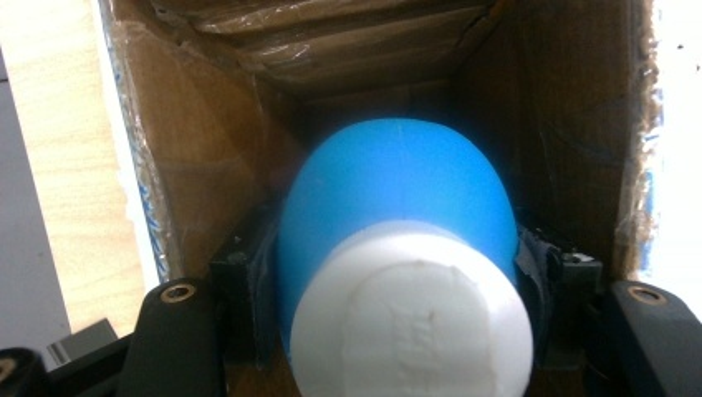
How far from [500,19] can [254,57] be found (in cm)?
8.8

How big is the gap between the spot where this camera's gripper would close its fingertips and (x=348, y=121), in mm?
131

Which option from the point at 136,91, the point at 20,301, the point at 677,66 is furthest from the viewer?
the point at 20,301

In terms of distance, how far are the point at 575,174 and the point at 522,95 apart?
0.04 meters

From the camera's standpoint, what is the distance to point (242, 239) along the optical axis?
0.08 metres

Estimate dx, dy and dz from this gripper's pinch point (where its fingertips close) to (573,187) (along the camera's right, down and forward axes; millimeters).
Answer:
(46, -9, -22)

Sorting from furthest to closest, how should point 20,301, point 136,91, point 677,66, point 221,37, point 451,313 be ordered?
point 20,301, point 677,66, point 221,37, point 136,91, point 451,313

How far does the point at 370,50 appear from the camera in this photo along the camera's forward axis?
14.2 centimetres

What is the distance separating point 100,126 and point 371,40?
226 mm

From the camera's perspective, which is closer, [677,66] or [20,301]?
[677,66]

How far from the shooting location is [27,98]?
0.26m

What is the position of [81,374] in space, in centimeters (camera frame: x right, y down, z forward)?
(-4.7, 3.1, 6.2)

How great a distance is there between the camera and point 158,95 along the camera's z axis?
0.08 metres

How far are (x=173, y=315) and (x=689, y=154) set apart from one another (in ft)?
0.97

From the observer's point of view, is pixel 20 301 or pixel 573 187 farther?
pixel 20 301

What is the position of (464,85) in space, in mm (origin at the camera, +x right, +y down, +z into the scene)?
(58, -57, 179)

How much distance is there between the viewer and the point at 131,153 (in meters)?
0.08

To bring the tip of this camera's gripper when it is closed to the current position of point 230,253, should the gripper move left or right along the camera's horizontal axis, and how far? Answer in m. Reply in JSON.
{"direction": "left", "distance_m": 0.035}

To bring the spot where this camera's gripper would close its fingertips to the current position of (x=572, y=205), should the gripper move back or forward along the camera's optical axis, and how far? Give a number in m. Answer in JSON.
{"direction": "back", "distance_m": 0.038}

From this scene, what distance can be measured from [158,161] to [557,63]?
9.9 centimetres

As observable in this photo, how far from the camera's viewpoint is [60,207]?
0.27 m

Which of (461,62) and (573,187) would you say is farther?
(461,62)

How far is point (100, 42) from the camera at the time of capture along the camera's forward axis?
0.786 feet

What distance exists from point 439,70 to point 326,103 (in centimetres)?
7.4

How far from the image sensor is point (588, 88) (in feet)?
0.26

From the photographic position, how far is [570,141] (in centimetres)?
8.9

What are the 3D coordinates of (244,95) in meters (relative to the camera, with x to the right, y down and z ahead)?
(-0.038, -0.037, 0.128)
